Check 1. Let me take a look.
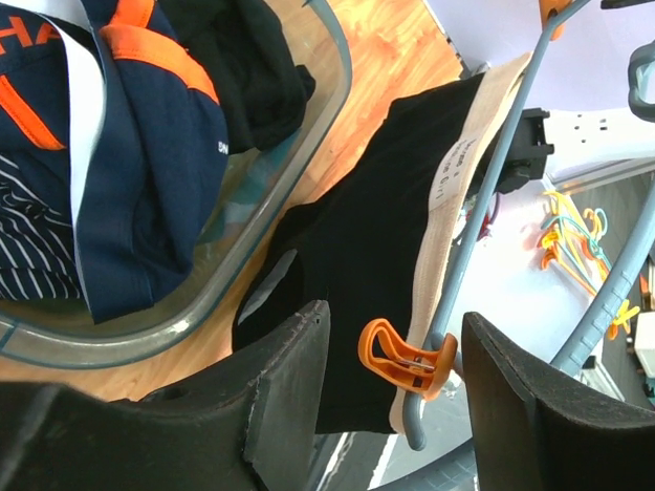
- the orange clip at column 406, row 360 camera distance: 5.9 inches.
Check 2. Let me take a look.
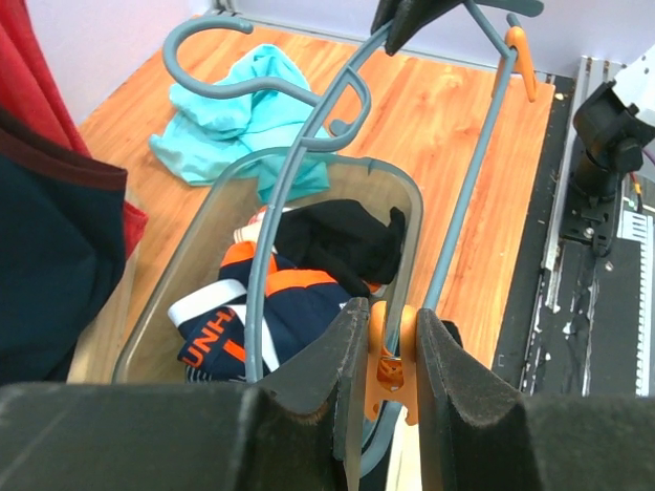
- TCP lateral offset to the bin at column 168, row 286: Left: 9.3 inches.
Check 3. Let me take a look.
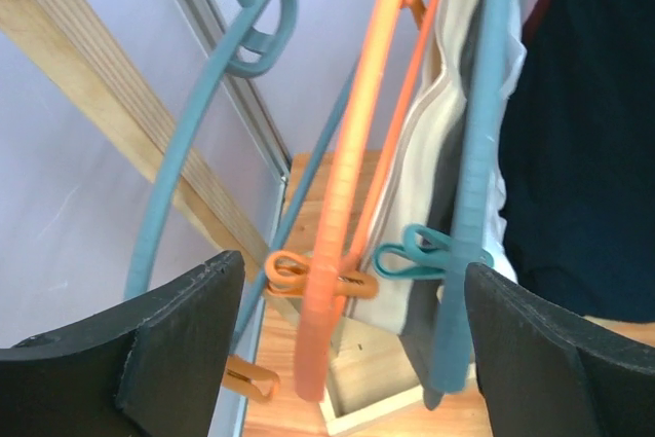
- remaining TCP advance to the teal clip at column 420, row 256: 1.2 inches.
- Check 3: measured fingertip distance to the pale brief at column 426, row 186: 4.9 inches.
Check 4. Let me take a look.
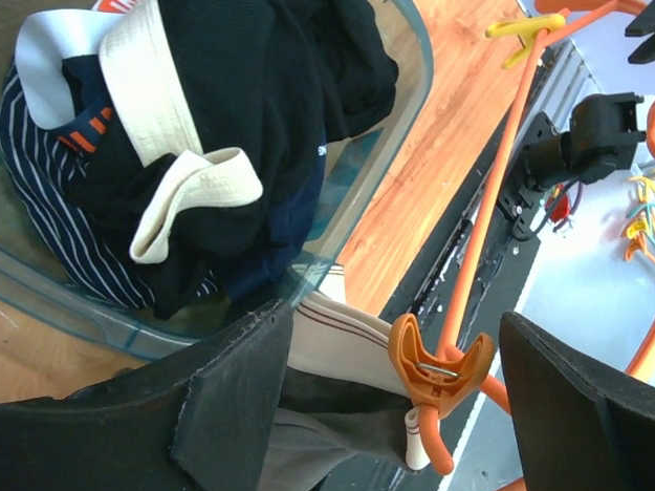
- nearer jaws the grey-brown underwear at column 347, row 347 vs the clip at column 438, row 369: The clip.
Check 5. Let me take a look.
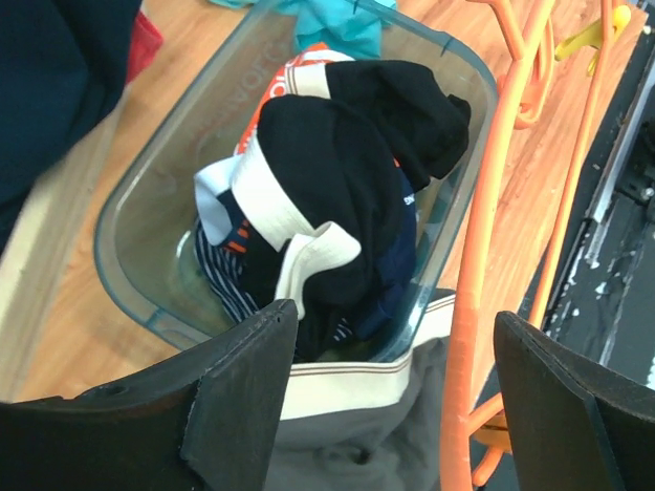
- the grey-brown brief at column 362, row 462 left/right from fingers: Left: 0.9 inches.
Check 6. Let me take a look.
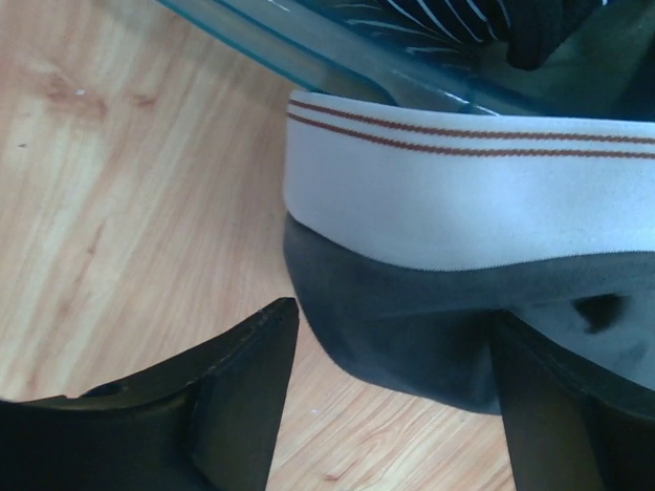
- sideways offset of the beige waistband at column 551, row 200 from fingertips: Right: 1.3 inches.
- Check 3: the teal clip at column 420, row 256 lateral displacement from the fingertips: Right: 1.2 inches.
